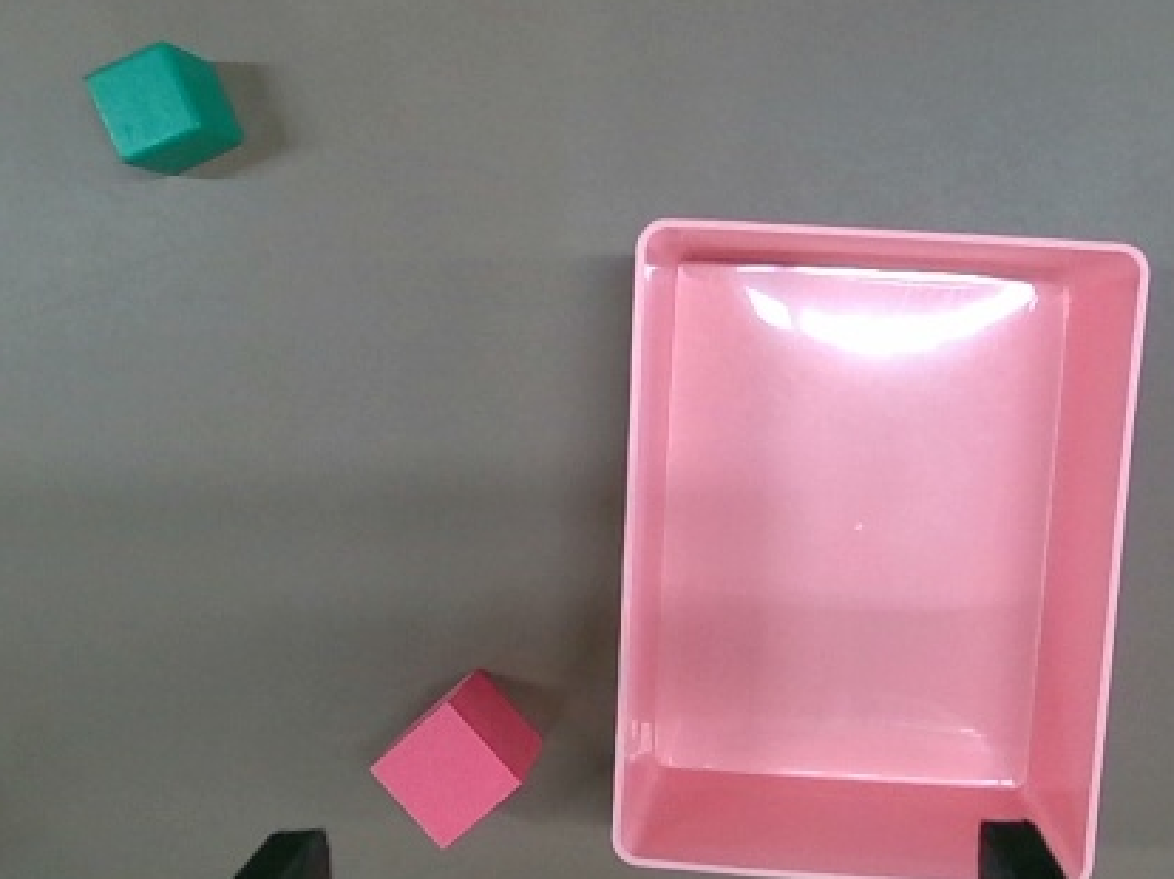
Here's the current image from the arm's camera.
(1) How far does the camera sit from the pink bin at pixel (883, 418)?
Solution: 61.9 centimetres from the camera.
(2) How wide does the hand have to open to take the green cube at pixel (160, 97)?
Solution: Around 6.3 centimetres, I'd say.
